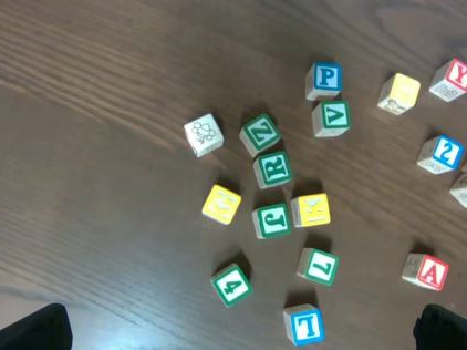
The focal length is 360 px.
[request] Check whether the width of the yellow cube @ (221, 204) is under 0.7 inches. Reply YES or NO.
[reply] NO
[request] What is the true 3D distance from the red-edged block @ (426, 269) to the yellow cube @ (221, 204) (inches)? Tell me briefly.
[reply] Close to 8.8 inches.
